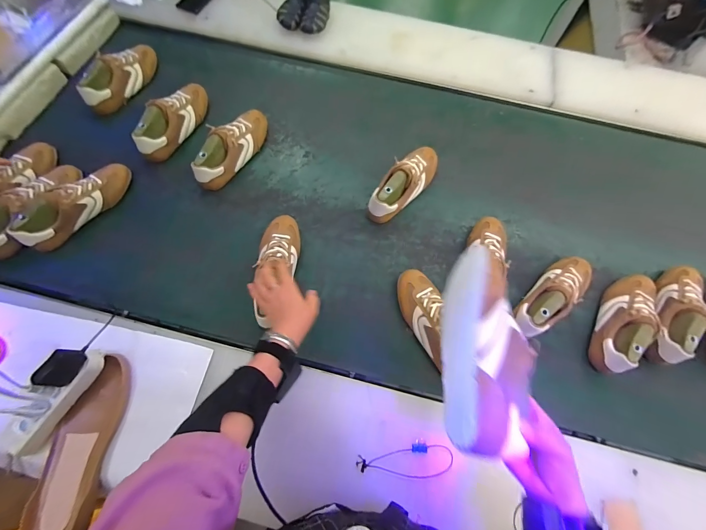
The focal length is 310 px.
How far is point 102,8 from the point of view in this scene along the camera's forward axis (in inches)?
37.10

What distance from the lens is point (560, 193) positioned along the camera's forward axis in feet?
3.17

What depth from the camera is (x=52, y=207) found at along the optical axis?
2.149 feet

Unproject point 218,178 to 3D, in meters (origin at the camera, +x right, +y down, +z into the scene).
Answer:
(-0.324, -0.207, 0.748)

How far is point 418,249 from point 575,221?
0.48 m

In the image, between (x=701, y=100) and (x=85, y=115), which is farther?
(x=701, y=100)

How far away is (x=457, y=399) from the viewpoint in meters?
0.35

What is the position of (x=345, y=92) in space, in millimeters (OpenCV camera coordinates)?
(-22, -484, 874)

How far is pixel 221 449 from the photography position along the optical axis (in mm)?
342

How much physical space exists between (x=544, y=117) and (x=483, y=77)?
0.22 m

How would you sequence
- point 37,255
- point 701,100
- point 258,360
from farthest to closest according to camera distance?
1. point 701,100
2. point 37,255
3. point 258,360

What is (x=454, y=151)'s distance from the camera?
814 mm

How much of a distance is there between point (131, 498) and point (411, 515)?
0.42 metres

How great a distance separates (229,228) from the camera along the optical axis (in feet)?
2.48

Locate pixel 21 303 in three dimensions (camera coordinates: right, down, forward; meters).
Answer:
(-0.839, 0.097, 0.786)

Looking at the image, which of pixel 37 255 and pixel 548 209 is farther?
pixel 548 209

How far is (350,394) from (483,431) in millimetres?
313

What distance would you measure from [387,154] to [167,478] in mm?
751

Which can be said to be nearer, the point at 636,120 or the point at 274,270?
the point at 274,270

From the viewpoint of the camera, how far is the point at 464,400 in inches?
13.43

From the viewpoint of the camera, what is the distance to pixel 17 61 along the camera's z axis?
0.79m

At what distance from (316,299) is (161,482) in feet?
1.08

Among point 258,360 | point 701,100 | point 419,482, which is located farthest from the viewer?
point 701,100
